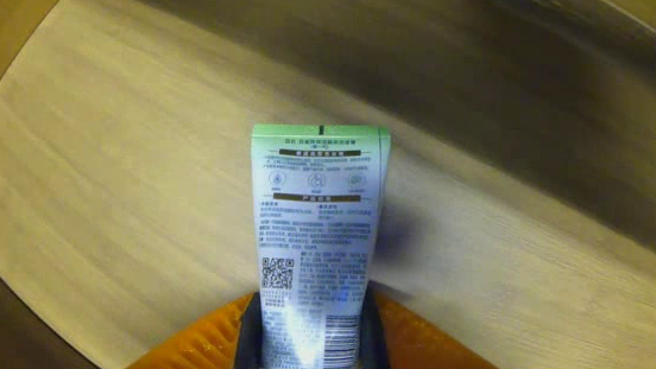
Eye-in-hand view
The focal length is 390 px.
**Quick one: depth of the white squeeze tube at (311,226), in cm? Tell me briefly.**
10.7 cm.

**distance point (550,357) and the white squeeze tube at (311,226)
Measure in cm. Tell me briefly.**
It's about 14.4 cm.

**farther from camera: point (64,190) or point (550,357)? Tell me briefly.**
Looks like point (64,190).

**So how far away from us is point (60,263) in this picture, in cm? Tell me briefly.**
Looks like 16.3 cm.

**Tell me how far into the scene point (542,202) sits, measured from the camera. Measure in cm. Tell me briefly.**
Roughly 15.8 cm from the viewpoint.

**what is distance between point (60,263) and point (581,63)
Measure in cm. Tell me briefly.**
The distance is about 29.9 cm.

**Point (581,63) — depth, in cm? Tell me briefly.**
16.6 cm.

